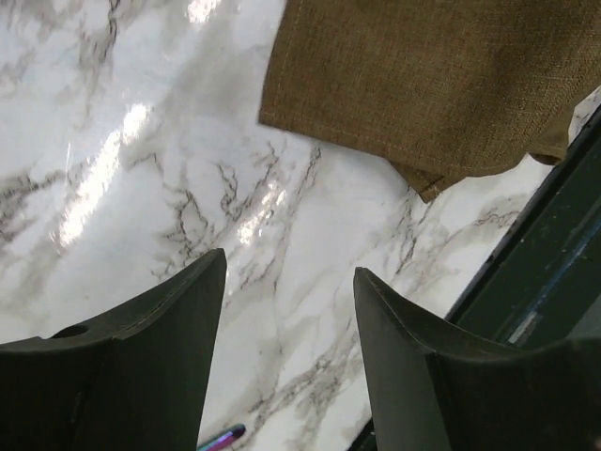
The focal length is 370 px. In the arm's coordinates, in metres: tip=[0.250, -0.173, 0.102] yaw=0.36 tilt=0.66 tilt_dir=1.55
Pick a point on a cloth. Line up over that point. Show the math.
Cloth: at (445, 88)
Going straight down, the gripper lands at: (254, 224)
Offset right in the picture ≈ 0.104 m
Offset up in the picture ≈ 0.078 m
Picture right, in the arm's axes = (cos(yaw), sin(yaw)) = (cos(0.36), sin(0.36)) = (0.936, 0.352)
Picture up, in the arm's axes = (-sin(yaw), cos(yaw)) = (-0.352, 0.936)
Move = offset right × picture right + offset up × picture up = 0.104 × (0.936, 0.352) + 0.078 × (-0.352, 0.936) = (0.070, 0.110) m
Target = tip + move = (0.250, -0.173) + (0.070, 0.110) = (0.320, -0.063) m
Length of the move = √(0.070² + 0.110²) = 0.130 m
Lined up before moving (within 0.02 m)? 0.130 ≥ 0.02, so no
